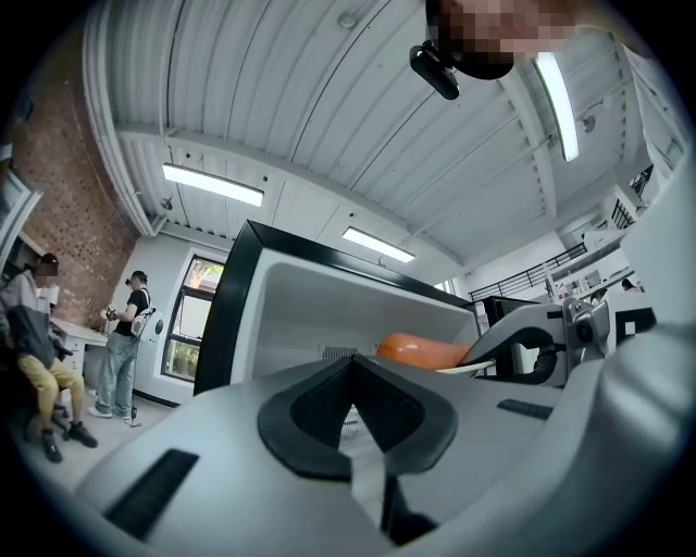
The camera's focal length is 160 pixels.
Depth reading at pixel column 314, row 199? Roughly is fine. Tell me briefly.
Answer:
6 feet.
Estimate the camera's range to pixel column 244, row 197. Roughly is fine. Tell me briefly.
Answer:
That's 5 feet.
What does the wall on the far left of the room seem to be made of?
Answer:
It seems to be made of brick.
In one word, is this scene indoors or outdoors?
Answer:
Indoors
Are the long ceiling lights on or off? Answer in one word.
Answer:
On
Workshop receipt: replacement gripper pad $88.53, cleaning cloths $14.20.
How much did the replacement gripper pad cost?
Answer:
The replacement gripper pad cost $88.53.
